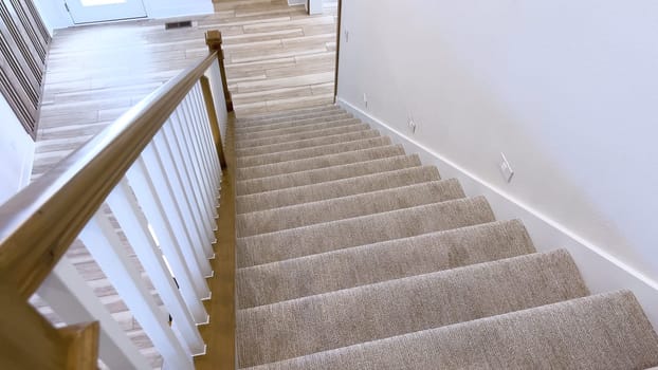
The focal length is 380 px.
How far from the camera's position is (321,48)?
19.0 feet

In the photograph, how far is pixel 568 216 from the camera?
136 centimetres

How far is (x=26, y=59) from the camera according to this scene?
456 centimetres

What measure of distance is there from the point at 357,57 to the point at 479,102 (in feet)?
7.71

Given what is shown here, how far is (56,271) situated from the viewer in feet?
1.47

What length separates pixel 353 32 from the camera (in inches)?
155

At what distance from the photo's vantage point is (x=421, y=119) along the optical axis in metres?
2.52

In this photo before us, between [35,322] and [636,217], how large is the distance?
1.36 meters

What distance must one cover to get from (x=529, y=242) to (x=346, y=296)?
85 centimetres

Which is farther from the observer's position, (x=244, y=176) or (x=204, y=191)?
(x=244, y=176)

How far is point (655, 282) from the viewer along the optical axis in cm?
105

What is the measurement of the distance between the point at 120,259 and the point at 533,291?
3.96 feet

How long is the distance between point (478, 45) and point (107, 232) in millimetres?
1698

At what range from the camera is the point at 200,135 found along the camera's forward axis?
5.50 feet

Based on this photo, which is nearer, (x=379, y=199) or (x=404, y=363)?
(x=404, y=363)

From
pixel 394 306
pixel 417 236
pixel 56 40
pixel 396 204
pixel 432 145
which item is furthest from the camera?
pixel 56 40

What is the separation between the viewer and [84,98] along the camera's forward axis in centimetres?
461

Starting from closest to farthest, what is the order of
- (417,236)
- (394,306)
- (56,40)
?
(394,306) < (417,236) < (56,40)

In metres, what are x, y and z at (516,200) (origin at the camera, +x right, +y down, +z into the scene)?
(0.81, 0.07, 1.64)

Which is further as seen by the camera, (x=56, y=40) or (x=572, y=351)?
(x=56, y=40)

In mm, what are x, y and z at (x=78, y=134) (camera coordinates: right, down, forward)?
(-2687, -540, 4086)

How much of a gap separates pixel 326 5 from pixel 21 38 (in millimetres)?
4415

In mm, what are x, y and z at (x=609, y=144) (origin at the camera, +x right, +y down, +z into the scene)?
(835, -121, 1131)
